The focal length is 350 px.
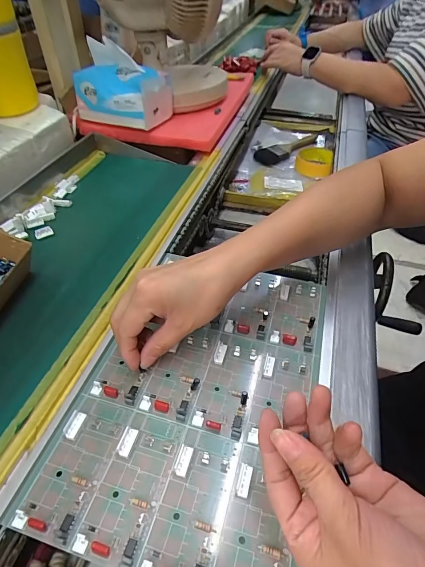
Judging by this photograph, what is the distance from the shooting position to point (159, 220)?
17.83 inches

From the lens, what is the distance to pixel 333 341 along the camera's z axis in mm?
329

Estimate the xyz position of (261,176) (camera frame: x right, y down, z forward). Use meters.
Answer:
(0.095, -0.209, 0.692)

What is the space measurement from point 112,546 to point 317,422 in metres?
0.15

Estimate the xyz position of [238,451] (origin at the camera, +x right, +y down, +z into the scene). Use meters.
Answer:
(0.019, 0.125, 0.264)

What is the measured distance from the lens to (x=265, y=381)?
0.31 m

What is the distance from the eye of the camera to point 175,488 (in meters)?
0.25

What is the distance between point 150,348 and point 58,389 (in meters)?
0.08

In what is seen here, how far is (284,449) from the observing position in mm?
201

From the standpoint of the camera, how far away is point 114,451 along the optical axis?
0.26 m

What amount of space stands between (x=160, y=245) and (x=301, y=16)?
4.264 feet

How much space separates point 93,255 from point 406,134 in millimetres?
878

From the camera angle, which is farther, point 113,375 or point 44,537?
point 113,375

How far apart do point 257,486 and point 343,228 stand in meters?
0.24

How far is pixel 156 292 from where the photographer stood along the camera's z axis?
0.27 meters

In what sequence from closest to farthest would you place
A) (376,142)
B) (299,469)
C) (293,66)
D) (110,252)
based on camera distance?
(299,469), (110,252), (293,66), (376,142)

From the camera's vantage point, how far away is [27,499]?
239 millimetres

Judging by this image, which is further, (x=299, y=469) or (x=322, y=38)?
(x=322, y=38)

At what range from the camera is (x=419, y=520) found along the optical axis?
0.18 metres

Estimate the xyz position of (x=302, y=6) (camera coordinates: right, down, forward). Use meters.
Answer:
(0.341, -1.041, 1.332)

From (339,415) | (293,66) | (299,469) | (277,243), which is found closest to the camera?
(299,469)

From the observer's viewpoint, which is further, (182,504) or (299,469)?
(182,504)

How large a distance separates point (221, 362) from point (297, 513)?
14.0 centimetres
